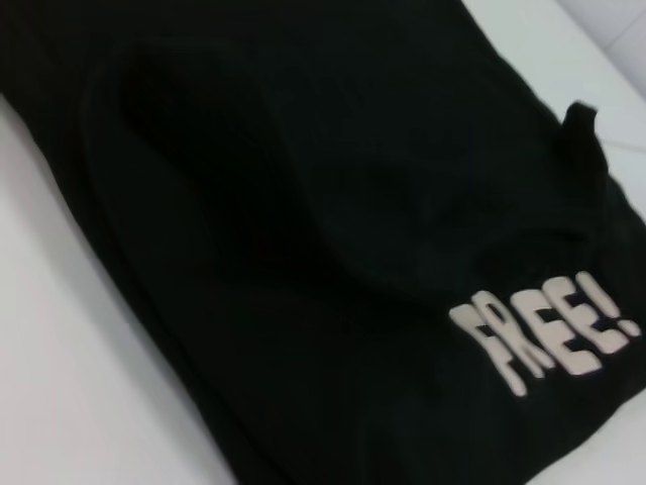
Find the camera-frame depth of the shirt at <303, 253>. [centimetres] Somewhere near 26.5 cm.
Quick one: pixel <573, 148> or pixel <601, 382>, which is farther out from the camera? That's pixel <573, 148>.
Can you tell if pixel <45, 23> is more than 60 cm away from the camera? No.
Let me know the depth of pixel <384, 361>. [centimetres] Close to 25.6 cm.
